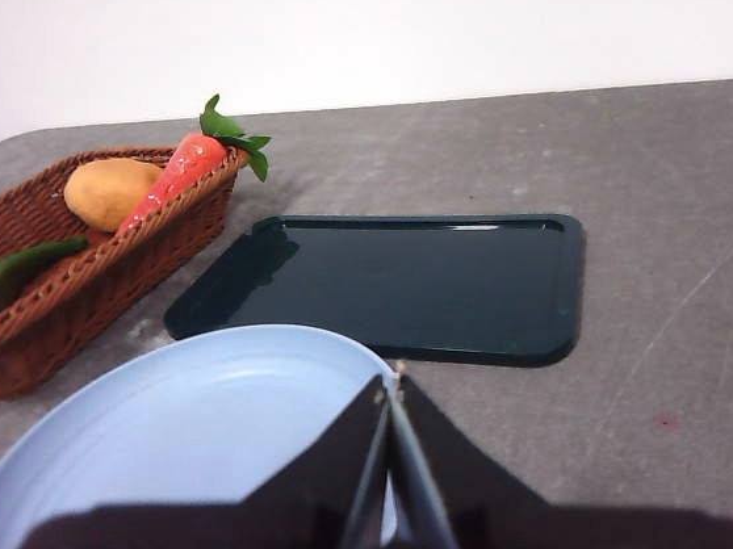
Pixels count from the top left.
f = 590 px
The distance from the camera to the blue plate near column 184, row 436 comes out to 30.3 cm.
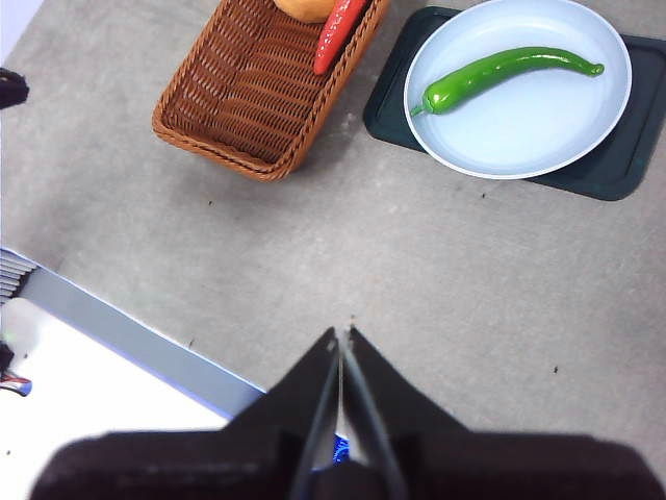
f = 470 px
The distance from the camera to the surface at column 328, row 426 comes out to 10.2 cm.
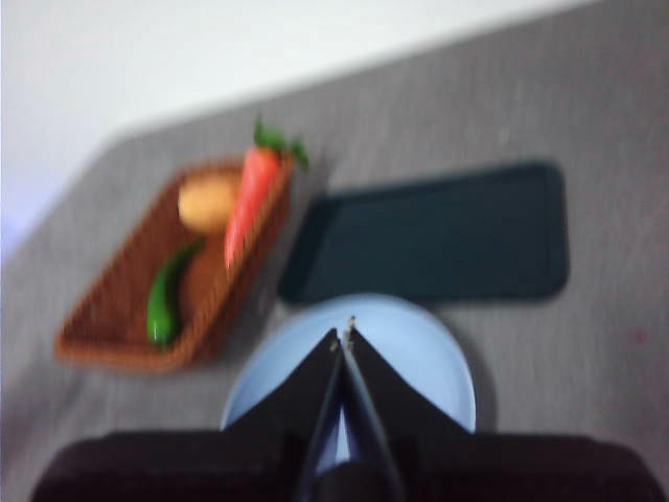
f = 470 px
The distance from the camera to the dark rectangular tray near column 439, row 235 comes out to 44.2 cm.
